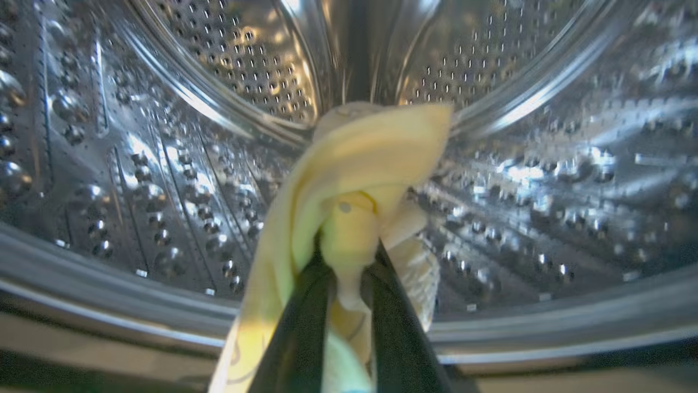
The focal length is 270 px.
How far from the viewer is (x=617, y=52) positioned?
230mm

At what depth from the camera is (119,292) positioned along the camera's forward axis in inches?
4.87

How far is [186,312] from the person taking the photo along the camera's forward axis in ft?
0.443

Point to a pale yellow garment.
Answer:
(371, 148)

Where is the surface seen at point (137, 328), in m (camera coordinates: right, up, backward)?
(-0.098, -0.065, -0.119)

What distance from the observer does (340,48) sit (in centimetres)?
28.0

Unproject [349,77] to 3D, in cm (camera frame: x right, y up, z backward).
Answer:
(0.0, 12.6, -30.0)

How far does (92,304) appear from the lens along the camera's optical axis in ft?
0.370

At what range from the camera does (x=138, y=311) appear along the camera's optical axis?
4.87 inches

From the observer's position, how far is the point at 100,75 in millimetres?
224

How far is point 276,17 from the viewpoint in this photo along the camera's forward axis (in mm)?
267
